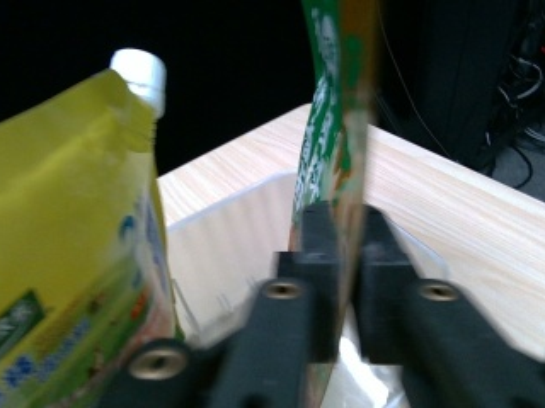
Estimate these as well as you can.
Given 0.04 m, is the yellow pouch seen at (x=51, y=237) nearer the camera than that? Return JSON.
Answer: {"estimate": false}
Does the camera see the bin seen at (x=230, y=230) at a greater distance than the spot at (x=26, y=223)? Return JSON.
Answer: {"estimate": true}
What is the distance between the camera and the spot at (x=329, y=271), in metres? Return JSON.
Answer: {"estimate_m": 0.078}
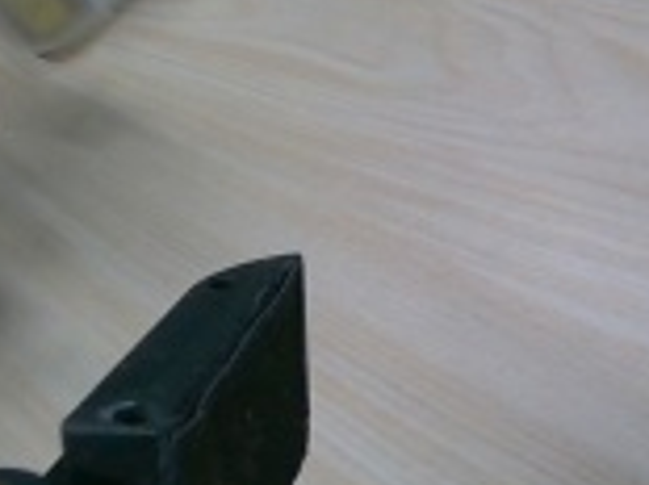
Given 0.04 m, is the spot at (x=219, y=307) nearer the camera than that? Return JSON.
Answer: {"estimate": false}
Does the camera see the spot at (x=630, y=432) at a greater distance than the spot at (x=177, y=232)? Return JSON.
Answer: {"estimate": false}
What is the distance between the camera and the spot at (x=136, y=98), in metres? Return JSON.
Answer: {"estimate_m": 0.322}
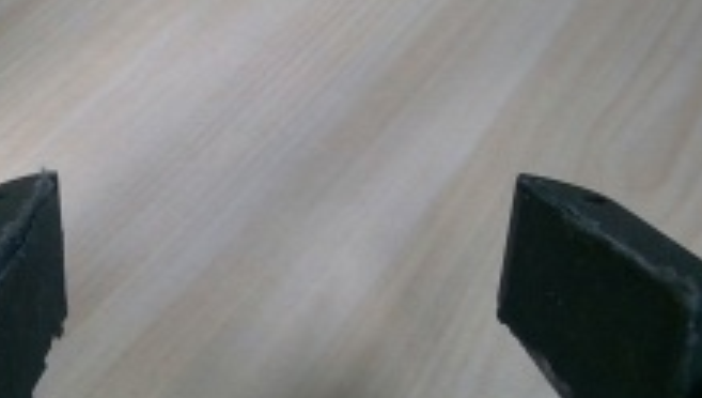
Given 0.2 m, is the spot at (x=559, y=293) nearer the camera than that? Return JSON.
Answer: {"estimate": true}
Does the camera see the spot at (x=328, y=280) at a greater distance than the spot at (x=508, y=280)? Return JSON.
Answer: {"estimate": true}
What is the distance between the camera and the spot at (x=665, y=72), in metres? Return JSON.
Answer: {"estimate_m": 0.195}
